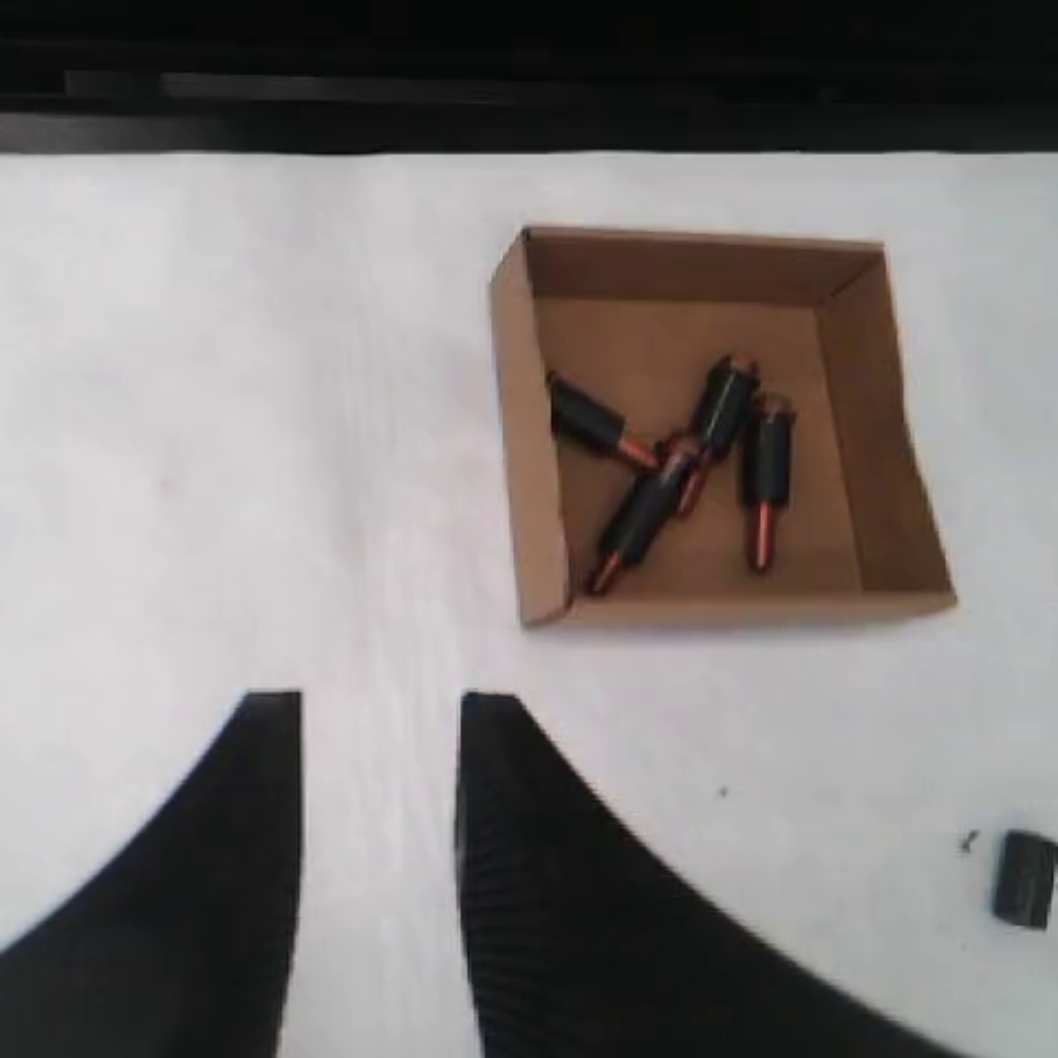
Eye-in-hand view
Weighing the white cloth against the cardboard box for camera distance, the nearer is the white cloth.
Going straight from the cardboard box near x=629, y=314 to the white cloth near x=60, y=452 covers 24.2 centimeters.
Edge to edge, the cardboard box spans 16.4 centimeters.
